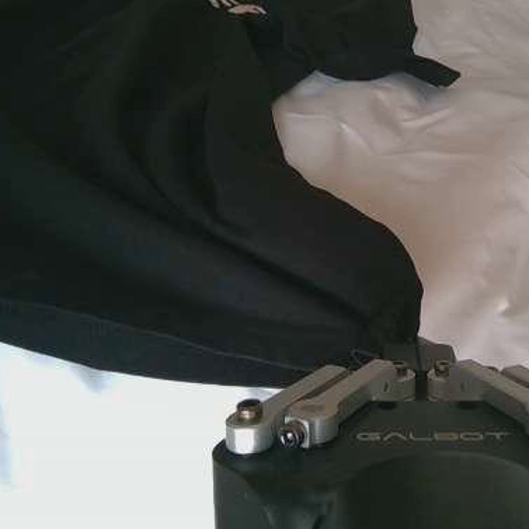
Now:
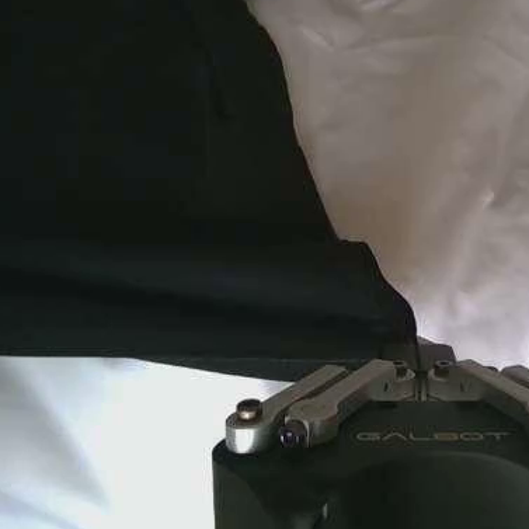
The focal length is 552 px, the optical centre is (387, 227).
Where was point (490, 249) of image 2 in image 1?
[499, 354]
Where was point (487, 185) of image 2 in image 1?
[503, 294]
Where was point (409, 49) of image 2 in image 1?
[442, 162]
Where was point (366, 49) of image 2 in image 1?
[403, 156]
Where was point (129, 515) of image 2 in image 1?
out of view
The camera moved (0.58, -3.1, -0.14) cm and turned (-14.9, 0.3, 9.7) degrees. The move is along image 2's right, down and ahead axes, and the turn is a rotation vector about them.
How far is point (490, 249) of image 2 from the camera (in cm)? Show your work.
Match in image 1: (499, 354)
Lens distortion: small
With the camera's turn undone = (499, 354) rotated by (14.9, -0.3, -9.7) degrees = (501, 189)
Disparity in y = 189 − 249 = -60 px
Pixels from centre = 189 − 227 = -38 px
Depth = (focal length × move down − pixels from centre × move ahead) / disparity = (552 × (-3.1) − (-38) × (-0.14)) / (-60) = (-1711.2 − 5.32) / (-60) = -1716.52 / (-60) = 28.6 cm
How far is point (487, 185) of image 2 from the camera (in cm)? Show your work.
Match in image 1: (503, 294)
Lens distortion: small
With the camera's turn undone = (503, 294) rotated by (14.9, -0.3, -9.7) degrees = (498, 130)
Disparity in y = 130 − 185 = -55 px
Pixels from centre = 130 − 227 = -97 px
Depth = (focal length × move down − pixels from centre × move ahead) / disparity = (552 × (-3.1) − (-97) × (-0.14)) / (-55) = (-1711.2 − 13.58) / (-55) = -1724.78 / (-55) = 31.4 cm
